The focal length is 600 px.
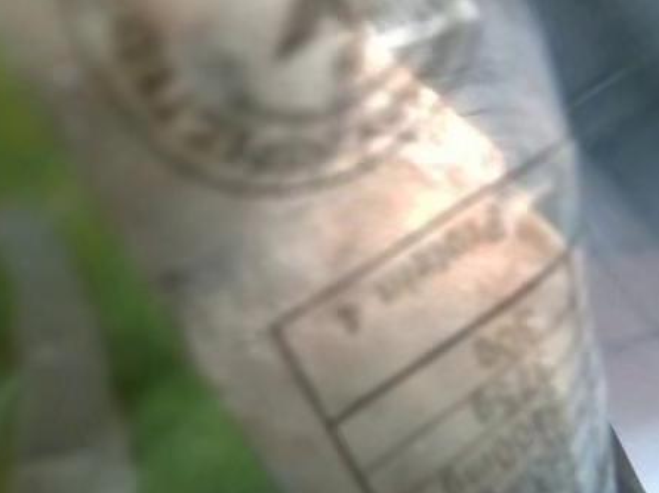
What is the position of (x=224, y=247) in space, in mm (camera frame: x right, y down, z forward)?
(-9, 0, 53)

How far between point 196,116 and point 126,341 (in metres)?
0.02

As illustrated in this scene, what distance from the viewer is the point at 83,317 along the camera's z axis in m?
0.06

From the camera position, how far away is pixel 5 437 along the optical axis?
0.06 meters

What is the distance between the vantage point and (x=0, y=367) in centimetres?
6.1

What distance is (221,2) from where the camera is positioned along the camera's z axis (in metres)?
0.05

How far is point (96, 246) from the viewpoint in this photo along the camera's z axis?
55 millimetres

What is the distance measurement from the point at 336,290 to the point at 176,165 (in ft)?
0.06

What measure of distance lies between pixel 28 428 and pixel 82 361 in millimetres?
10

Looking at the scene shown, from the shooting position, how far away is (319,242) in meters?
0.05

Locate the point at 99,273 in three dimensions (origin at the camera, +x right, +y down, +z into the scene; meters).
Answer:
(-0.021, 0.002, 0.055)

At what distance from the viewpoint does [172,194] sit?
0.172 feet

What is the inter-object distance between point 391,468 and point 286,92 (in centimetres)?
3.5

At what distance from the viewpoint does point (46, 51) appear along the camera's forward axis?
5.0 cm

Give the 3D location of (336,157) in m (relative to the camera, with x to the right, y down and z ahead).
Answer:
(0.001, -0.008, 0.055)

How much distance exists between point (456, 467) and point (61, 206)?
0.145 ft

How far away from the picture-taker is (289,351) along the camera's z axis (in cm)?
5.3
